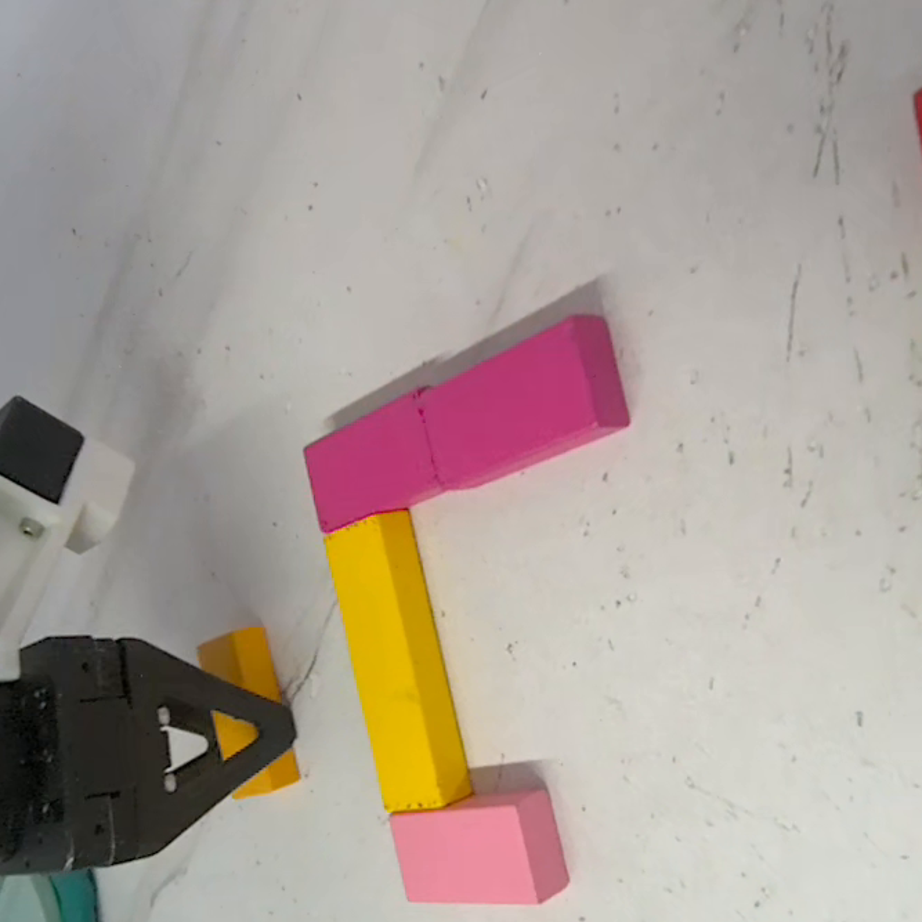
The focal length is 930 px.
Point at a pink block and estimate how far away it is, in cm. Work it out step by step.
Position in the image: (476, 849)
Opposite edges: (468, 799), (490, 903)
Apparent size = √((490 - 468)² + (903 - 799)²) = 106 px
Actual size ≈ 3.1 cm
Depth = focal length · actual size / apparent size = 930 · 3.1 / 106 = 27.2 cm
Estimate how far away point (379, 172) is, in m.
0.303
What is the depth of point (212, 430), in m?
0.387
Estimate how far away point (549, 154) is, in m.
0.258
